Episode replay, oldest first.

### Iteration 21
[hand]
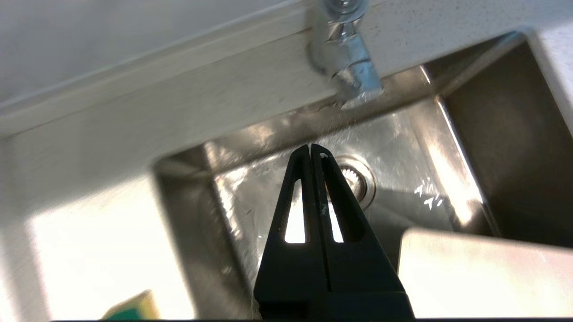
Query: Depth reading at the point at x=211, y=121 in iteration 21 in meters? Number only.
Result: 0.343

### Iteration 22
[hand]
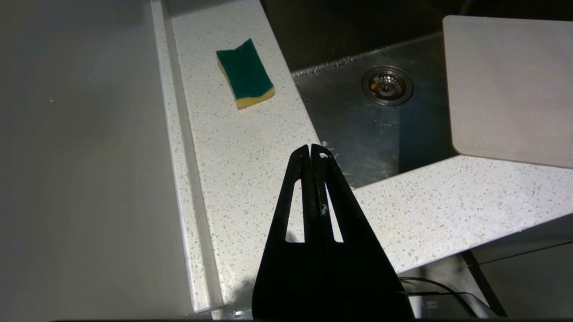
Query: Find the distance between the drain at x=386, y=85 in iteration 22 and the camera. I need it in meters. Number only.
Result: 0.669
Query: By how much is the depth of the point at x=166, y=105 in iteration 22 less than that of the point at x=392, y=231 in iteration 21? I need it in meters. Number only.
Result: 0.211
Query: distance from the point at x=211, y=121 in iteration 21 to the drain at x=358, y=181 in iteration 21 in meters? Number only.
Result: 0.320
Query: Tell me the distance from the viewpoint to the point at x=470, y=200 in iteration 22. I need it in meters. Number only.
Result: 0.325
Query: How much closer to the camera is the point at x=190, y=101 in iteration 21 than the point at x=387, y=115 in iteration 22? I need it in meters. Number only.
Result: 0.287
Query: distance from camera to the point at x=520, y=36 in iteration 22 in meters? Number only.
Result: 0.424
